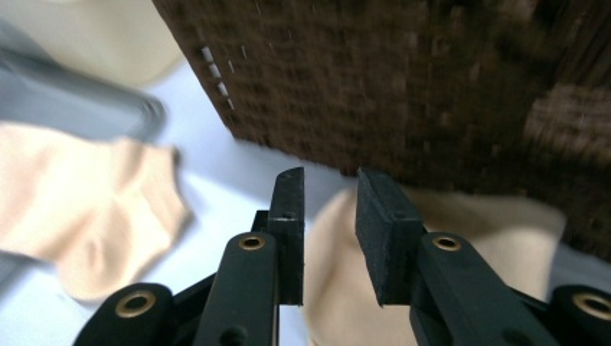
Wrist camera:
I'd like the distance from the camera to the wicker wall at (431, 87). Report lengths in m. Format: JSON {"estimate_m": 0.101}
Between the spot at pixel (378, 62) and the spot at pixel (316, 124), which is at greater depth? Format: JSON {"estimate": "spot at pixel (316, 124)"}
What's the depth of the spot at pixel (84, 30) in this frame in m? Format: JSON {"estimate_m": 0.210}
Which one is more in the foreground, the spot at pixel (543, 95) or the spot at pixel (559, 284)? Format: JSON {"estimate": "spot at pixel (543, 95)"}
